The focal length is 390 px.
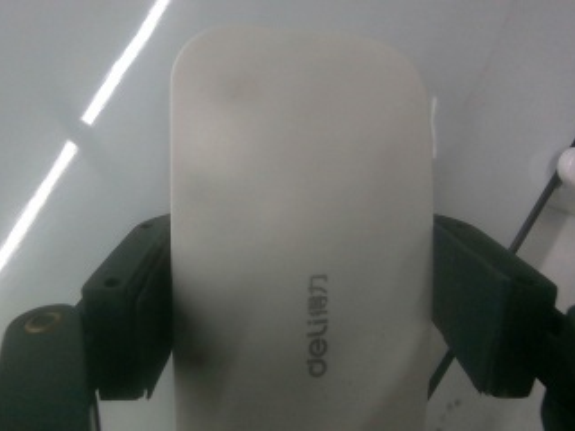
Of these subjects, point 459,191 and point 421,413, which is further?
point 459,191

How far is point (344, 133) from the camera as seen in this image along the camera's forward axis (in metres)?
0.08

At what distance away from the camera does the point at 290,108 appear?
0.270ft

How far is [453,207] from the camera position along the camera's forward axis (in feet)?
0.43

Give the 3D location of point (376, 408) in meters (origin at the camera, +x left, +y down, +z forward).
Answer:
(-0.018, 0.039, 0.080)

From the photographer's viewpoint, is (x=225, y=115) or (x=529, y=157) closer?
(x=225, y=115)

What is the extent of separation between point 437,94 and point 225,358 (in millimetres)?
102

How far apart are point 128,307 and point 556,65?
0.15 metres

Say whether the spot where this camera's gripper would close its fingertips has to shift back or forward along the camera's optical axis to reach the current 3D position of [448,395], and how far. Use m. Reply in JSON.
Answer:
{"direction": "forward", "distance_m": 0.037}

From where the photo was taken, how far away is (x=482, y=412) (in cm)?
14.5

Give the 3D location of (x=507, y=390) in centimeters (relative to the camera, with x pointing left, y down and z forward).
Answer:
(-3.7, 3.0, 6.9)

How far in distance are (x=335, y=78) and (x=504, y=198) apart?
0.08 m

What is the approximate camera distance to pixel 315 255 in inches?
3.12

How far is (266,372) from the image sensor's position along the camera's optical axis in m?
0.08

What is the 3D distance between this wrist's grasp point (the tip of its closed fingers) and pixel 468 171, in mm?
63

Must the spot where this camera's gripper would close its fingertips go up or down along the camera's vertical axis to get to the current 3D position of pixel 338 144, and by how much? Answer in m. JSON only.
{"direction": "up", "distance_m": 0.023}

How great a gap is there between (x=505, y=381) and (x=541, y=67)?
4.48 inches

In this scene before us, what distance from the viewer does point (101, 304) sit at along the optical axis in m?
0.06

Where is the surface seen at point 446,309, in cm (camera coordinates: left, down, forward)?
(-3.2, 1.9, 8.2)

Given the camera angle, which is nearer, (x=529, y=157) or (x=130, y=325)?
(x=130, y=325)

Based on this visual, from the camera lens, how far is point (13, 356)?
5.4 centimetres

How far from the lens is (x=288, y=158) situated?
0.08 meters

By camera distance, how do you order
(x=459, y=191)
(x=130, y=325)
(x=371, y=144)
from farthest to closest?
(x=459, y=191) > (x=371, y=144) > (x=130, y=325)

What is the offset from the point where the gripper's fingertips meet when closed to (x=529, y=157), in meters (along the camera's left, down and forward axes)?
(-0.079, -0.027, 0.022)

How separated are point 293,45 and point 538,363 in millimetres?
75

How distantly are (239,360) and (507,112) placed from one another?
0.12 metres

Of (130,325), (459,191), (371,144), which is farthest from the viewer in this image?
(459,191)
